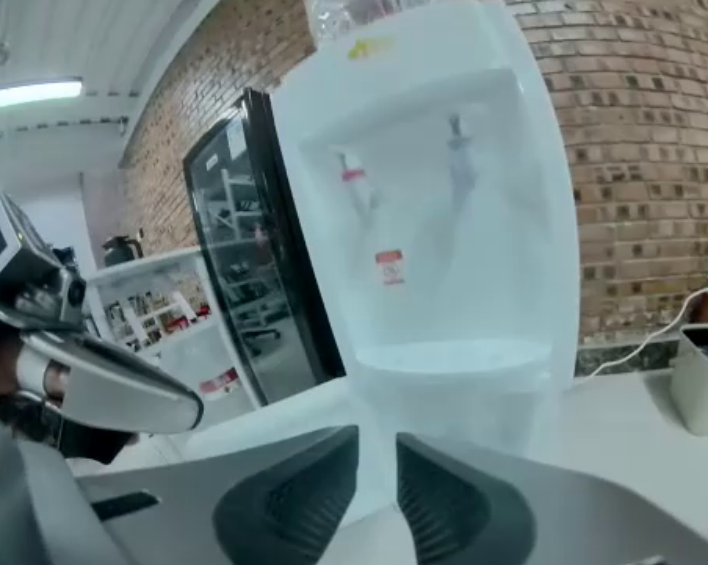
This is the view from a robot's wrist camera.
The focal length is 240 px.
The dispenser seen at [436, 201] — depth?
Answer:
21.9 centimetres
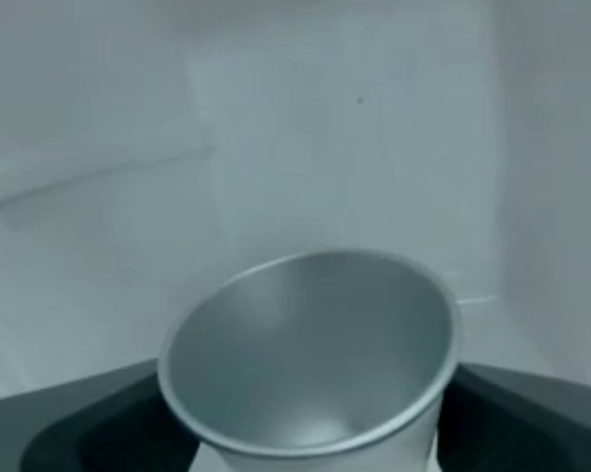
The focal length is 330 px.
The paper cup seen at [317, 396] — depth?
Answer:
10.5 centimetres
